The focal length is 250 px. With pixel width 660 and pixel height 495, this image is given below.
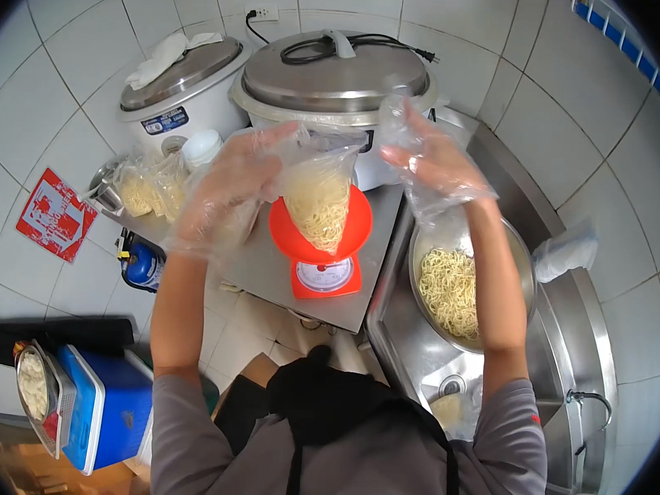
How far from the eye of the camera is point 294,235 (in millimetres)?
395

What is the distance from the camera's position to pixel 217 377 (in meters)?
1.174

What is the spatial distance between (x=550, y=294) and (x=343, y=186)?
2.374ft

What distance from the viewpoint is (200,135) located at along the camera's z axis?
55.4 cm

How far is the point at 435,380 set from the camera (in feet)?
2.570

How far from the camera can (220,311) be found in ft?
4.391

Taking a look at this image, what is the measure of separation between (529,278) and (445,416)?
1.696 feet

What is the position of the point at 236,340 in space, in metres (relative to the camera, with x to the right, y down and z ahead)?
(-0.515, 0.513, 1.263)

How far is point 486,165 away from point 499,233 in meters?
0.569

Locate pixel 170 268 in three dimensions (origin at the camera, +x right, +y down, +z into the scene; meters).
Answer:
(-0.150, 0.019, 0.205)

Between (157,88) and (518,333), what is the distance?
2.912 ft

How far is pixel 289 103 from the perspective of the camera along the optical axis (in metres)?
0.416

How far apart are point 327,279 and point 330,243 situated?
12.5 centimetres

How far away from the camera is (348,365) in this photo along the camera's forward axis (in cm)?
121.3

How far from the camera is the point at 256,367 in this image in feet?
3.976

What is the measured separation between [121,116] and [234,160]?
0.617 meters

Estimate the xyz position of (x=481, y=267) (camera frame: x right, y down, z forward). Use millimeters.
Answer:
(176, 22, 256)

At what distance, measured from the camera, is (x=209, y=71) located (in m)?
0.465
